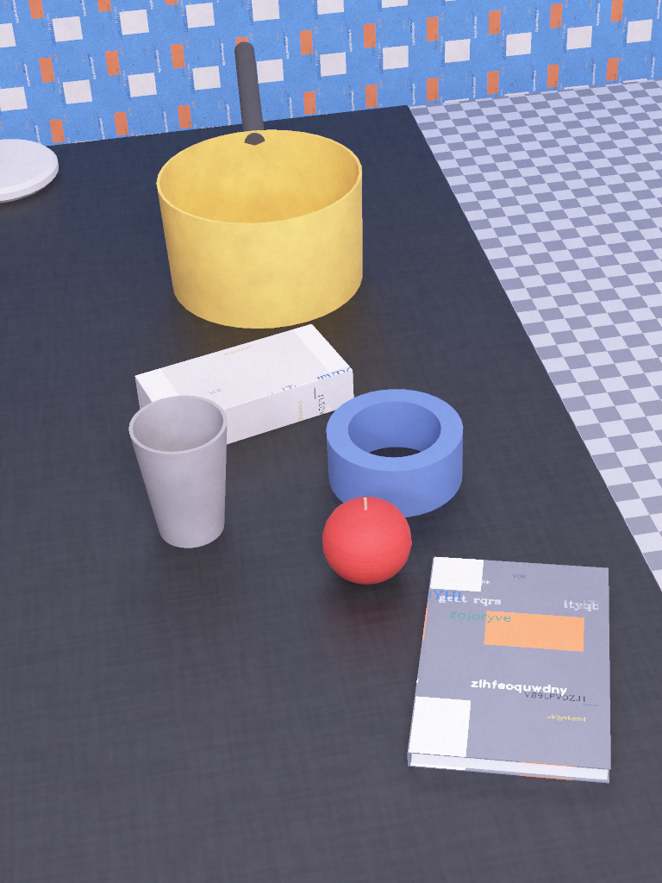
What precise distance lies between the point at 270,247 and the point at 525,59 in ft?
8.620

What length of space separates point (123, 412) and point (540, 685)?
487 mm

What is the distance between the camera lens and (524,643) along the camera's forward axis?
101.6 centimetres

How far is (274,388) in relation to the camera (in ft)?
4.058

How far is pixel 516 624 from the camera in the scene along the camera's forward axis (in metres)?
1.031

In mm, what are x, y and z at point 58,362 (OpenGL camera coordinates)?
(-258, 75, -1353)

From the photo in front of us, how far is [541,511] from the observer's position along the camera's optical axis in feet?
3.776

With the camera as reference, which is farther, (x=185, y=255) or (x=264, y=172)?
(x=264, y=172)

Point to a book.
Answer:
[515, 671]

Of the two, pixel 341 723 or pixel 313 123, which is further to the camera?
pixel 313 123

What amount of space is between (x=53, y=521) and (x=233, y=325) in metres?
0.312

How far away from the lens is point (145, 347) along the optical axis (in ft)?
4.488

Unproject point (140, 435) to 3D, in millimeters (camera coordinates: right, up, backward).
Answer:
(-147, 5, -1111)

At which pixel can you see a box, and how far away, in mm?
(259, 381), 1246 mm

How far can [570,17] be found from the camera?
146.07 inches

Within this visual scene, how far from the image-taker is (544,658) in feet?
3.292

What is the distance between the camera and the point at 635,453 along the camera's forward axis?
101.28 inches

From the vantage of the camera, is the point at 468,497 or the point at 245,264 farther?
the point at 245,264

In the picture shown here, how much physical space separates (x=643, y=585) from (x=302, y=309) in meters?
0.465
